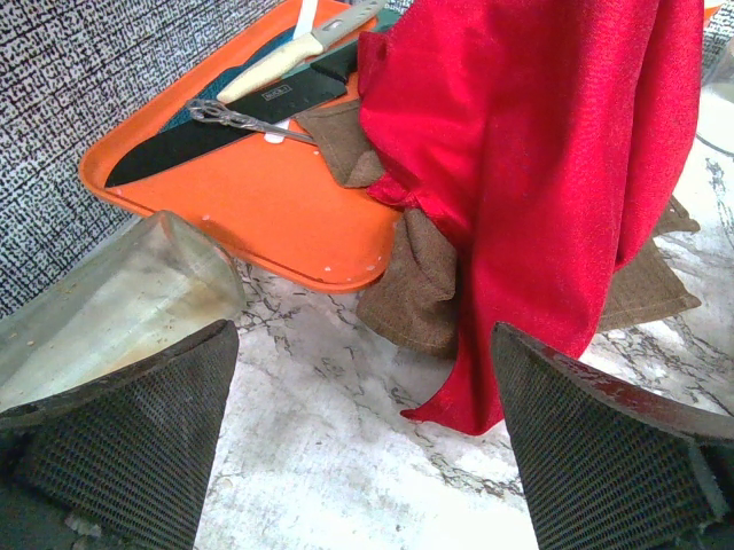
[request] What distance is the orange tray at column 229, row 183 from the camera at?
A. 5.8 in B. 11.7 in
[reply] B
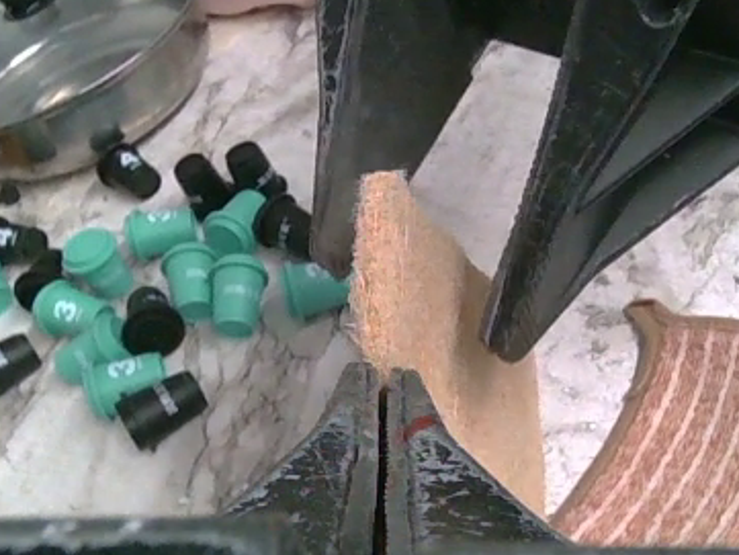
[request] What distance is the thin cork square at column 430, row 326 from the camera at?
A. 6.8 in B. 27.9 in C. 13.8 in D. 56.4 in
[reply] A
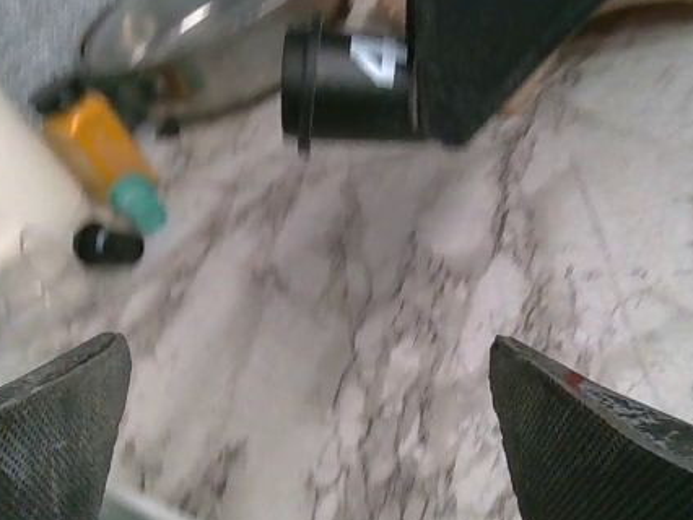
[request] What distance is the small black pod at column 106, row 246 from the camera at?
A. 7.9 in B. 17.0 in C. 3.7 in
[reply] B
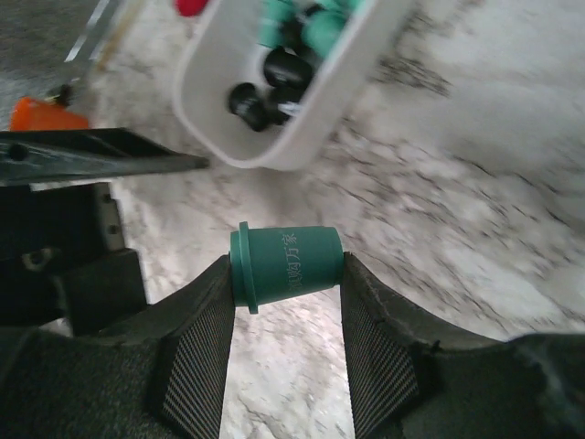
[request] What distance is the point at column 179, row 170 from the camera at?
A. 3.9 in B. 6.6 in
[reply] B
